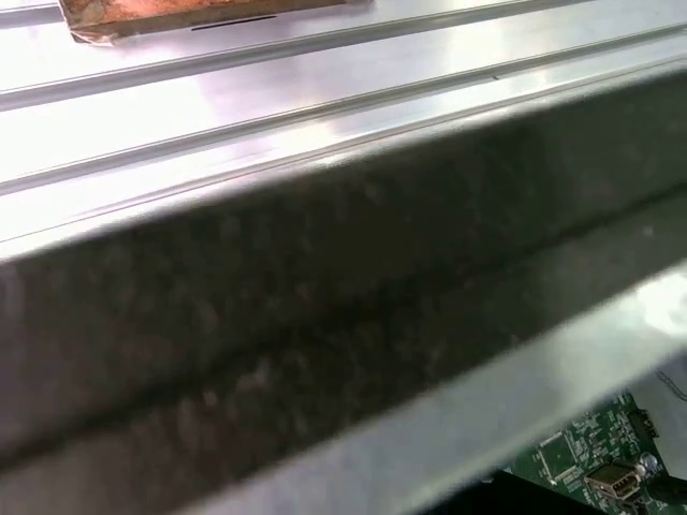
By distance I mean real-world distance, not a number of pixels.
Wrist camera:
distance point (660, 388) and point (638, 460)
About 48 mm.
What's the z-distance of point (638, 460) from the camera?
About 192 mm.
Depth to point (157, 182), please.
About 186 mm.
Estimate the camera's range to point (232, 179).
About 194 mm.
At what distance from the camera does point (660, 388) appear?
About 219 mm.
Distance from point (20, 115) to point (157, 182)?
About 62 mm.
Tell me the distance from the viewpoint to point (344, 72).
About 220 mm.
